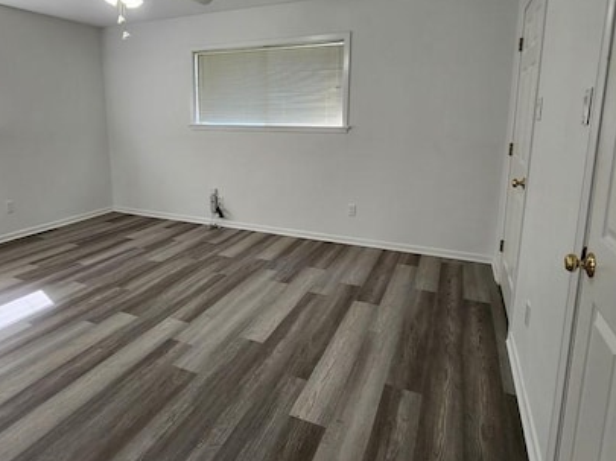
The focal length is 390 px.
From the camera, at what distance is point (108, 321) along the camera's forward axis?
2484 millimetres

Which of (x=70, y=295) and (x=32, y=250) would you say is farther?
(x=32, y=250)

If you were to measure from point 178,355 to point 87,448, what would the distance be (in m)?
0.66

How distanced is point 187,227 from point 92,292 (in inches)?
68.8

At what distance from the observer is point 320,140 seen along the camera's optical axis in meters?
3.87

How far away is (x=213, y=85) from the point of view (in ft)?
13.6

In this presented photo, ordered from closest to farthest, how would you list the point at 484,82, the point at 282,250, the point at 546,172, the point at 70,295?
the point at 546,172, the point at 70,295, the point at 484,82, the point at 282,250

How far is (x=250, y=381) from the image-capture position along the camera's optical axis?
2061mm

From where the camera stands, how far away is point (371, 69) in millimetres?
3534

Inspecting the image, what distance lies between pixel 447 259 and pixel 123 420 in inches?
117

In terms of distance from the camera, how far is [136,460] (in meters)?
1.59

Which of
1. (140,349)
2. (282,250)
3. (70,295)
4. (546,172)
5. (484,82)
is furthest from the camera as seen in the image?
(282,250)

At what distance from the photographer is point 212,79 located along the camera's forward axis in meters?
4.14

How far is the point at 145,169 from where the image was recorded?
4738 millimetres

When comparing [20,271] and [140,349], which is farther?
[20,271]

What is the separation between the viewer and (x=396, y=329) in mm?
2600

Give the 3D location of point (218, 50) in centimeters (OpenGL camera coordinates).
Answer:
(-102, 200, -400)

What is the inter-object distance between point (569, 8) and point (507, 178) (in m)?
1.82

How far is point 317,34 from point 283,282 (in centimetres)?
236

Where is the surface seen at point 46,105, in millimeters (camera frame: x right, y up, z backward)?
(-2977, 1410, -3909)

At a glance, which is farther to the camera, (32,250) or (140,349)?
(32,250)

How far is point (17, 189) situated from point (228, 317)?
9.99ft

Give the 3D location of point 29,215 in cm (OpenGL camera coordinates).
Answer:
(-314, 17, -400)
